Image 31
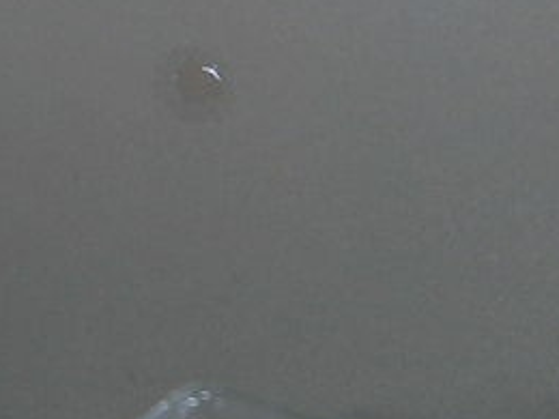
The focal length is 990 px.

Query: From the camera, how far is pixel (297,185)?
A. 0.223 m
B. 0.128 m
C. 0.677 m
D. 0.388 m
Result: A
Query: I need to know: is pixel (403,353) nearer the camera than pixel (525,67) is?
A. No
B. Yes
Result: B
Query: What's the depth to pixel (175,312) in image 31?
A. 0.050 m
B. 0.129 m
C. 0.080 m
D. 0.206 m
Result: D
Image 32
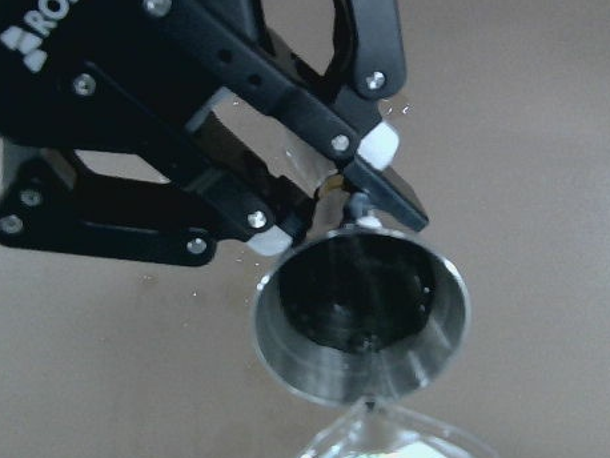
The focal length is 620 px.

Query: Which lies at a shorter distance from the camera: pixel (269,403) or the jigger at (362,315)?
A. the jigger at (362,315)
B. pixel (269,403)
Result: A
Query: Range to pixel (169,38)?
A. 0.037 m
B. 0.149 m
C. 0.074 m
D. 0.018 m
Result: B
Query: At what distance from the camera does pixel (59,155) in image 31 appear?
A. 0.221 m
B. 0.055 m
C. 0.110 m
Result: A
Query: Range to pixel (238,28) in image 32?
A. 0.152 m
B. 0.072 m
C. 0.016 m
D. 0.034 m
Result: A
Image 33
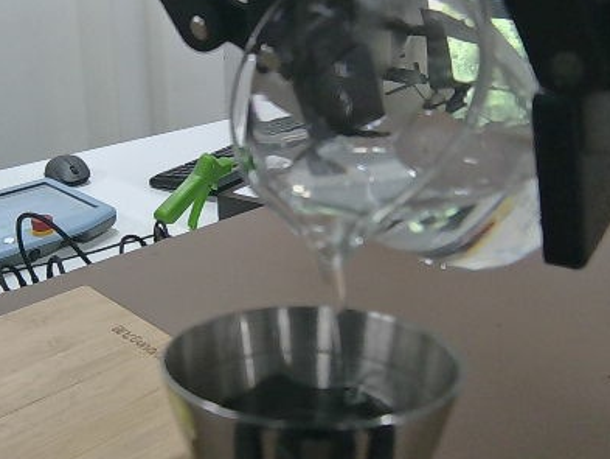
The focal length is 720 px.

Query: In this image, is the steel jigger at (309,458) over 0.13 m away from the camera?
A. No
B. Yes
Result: A
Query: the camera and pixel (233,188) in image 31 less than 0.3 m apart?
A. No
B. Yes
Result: B
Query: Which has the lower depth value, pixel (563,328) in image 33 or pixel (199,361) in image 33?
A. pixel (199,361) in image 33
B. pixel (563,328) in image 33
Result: A
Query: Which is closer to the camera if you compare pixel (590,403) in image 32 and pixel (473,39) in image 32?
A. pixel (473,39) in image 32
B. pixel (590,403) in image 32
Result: A
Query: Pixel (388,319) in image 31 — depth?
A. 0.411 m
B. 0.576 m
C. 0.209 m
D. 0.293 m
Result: C
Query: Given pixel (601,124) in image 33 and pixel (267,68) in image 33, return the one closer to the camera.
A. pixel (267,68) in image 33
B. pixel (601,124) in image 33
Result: B
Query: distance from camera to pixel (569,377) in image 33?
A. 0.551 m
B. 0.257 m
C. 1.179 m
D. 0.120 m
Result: A
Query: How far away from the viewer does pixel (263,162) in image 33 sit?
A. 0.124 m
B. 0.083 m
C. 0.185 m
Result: C
